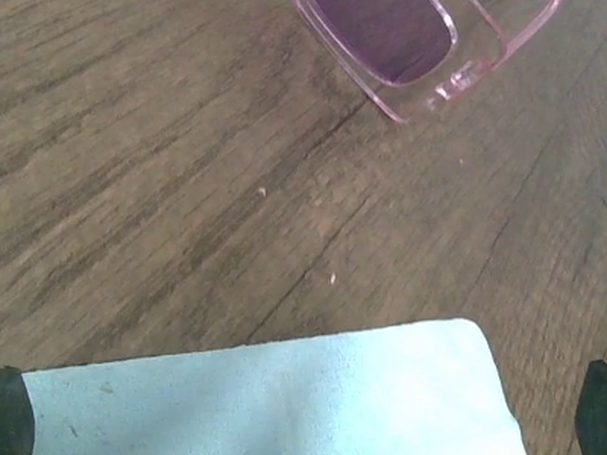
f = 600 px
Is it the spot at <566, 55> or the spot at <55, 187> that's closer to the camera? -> The spot at <55, 187>.
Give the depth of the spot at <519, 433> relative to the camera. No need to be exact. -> 16 centimetres.
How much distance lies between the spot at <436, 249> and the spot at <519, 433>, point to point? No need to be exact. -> 5 centimetres.
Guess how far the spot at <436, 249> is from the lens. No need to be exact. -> 17 centimetres.
